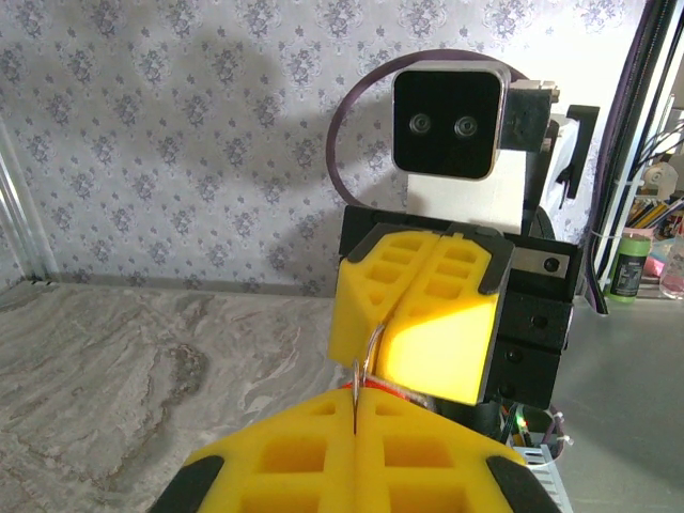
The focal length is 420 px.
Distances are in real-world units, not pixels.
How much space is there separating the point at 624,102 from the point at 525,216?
0.483m

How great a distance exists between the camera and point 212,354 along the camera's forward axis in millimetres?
588

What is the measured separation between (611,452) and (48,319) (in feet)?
2.617

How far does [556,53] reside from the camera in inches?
23.02

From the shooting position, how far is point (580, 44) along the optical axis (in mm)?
577

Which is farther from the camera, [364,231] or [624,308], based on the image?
[624,308]

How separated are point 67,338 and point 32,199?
1.044 ft

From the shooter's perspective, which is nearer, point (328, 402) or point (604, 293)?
point (328, 402)

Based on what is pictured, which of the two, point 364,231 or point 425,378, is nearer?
point 425,378

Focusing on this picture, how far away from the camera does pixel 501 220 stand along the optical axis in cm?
22.8

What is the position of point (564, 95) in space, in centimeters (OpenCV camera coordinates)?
(31.8, -23.6, 60.8)

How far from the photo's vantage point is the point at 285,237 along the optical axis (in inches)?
29.71

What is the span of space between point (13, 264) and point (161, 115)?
42.2 centimetres

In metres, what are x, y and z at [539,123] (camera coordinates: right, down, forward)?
(0.073, -0.051, 0.157)

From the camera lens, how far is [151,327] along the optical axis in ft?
2.099

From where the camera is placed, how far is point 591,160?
64.6cm

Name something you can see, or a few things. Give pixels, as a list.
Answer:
- red tag (384, 387)

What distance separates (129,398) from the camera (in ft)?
1.688
